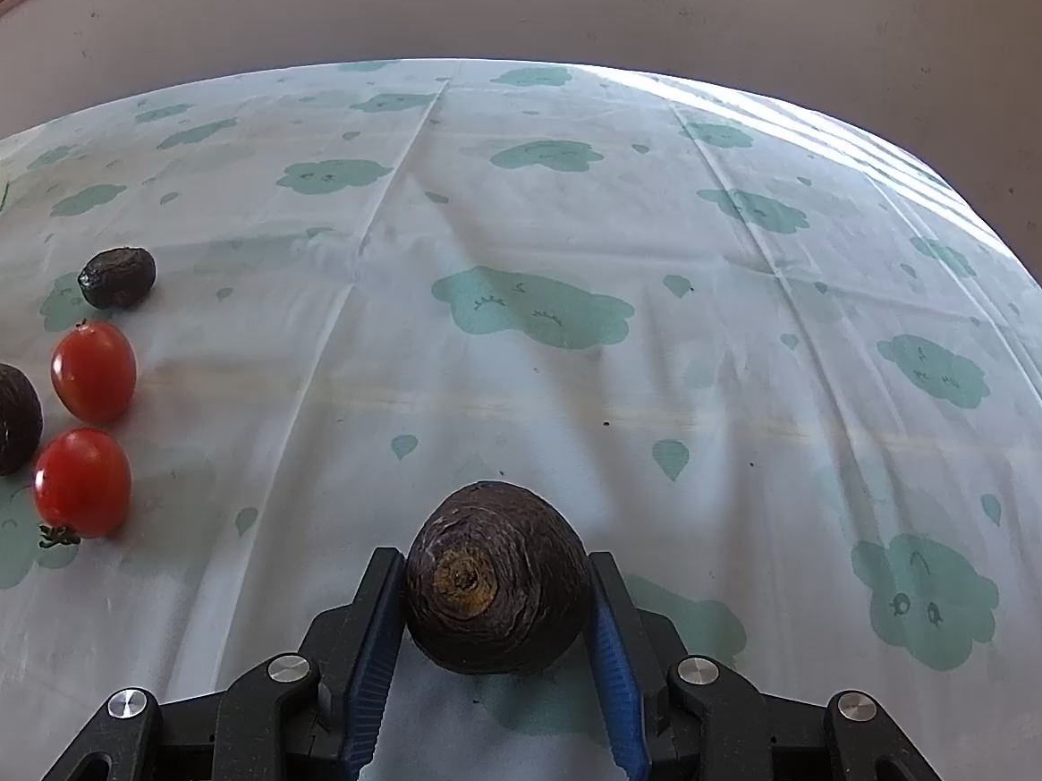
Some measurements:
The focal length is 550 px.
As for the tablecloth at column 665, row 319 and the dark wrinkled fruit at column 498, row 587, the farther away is the tablecloth.
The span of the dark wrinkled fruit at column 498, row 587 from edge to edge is 4 cm.
